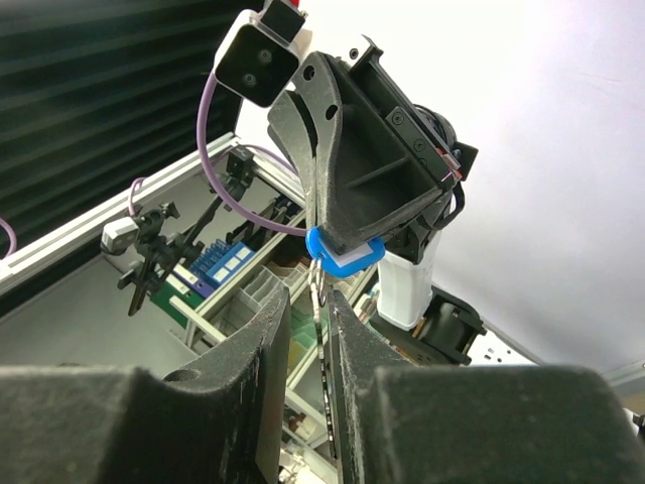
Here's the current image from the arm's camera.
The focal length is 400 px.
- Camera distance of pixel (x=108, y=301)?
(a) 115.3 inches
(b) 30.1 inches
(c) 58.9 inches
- (a)
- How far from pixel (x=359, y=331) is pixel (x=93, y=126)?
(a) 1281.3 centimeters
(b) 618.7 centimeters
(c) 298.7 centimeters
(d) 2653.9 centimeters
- (c)
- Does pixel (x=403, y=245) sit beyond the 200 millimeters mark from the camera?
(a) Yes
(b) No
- (a)
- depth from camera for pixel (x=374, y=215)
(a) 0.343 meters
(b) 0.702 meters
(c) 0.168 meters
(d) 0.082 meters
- (c)
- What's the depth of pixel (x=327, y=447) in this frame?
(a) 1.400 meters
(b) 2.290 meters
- (b)
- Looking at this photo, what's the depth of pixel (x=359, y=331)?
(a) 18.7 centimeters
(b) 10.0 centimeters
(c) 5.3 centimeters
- (b)
